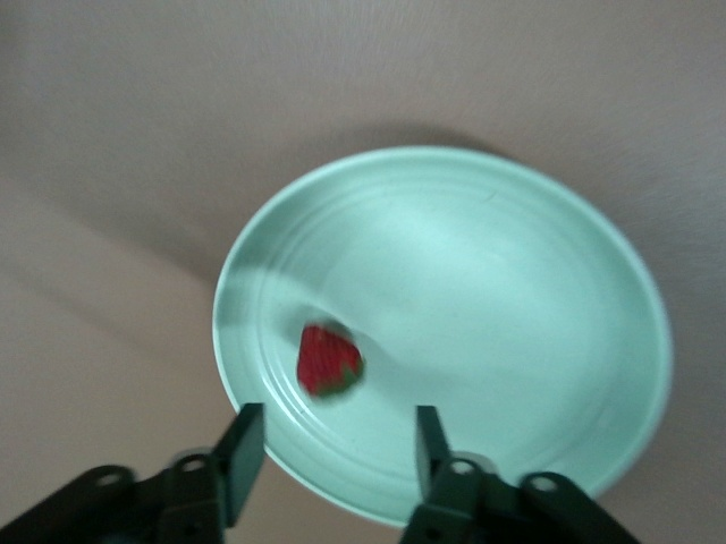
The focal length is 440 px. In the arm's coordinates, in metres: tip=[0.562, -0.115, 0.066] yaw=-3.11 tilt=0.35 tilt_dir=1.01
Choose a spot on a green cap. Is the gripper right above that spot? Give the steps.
Green cap: at (348, 380)
Where the gripper would land: (371, 353)
Error right in the picture ≈ -0.008 m
Error up in the picture ≈ -0.007 m
Picture right, in the arm's axes = (cos(yaw), sin(yaw)) = (cos(-3.11), sin(-3.11)) = (-1.000, -0.032)
Picture up, in the arm's axes = (-sin(yaw), cos(yaw)) = (0.032, -1.000)
Move = error right · picture right + error up · picture up = -0.008 · (-1.000, -0.032) + (-0.007) · (0.032, -1.000) = (0.008, 0.007) m
New position = tip + move = (0.562, -0.115) + (0.008, 0.007) = (0.570, -0.108) m
Length of the move = √(0.008² + 0.007²) = 0.011 m
Lined up (within 0.02 m)? 0.011 < 0.02, so yes
